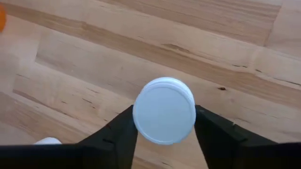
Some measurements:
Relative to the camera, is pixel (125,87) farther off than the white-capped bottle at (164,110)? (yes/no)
yes
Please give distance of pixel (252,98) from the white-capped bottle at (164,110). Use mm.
103
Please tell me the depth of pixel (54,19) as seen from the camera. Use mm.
172
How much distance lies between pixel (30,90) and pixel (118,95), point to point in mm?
115
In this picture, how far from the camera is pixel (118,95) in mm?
164
